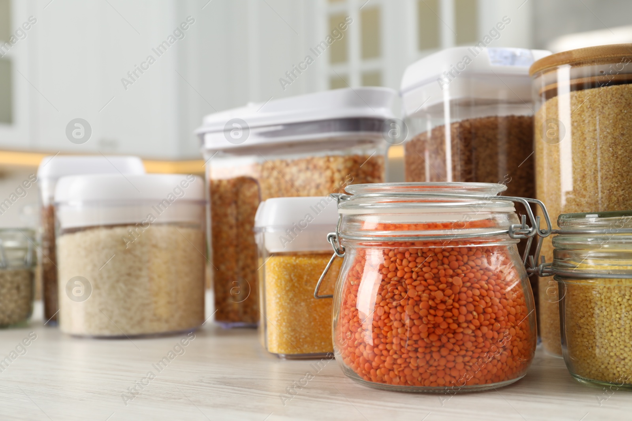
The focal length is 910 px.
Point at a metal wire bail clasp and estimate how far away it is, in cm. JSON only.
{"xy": [335, 254], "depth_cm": 52.7}
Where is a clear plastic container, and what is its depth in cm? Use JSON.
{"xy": [283, 171], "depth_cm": 66.4}
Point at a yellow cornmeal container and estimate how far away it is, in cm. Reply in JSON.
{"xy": [295, 275], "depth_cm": 55.4}
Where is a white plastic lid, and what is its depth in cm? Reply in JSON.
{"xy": [298, 115], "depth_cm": 65.2}
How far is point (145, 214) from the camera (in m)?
0.663
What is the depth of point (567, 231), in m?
0.485
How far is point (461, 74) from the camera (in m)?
0.588
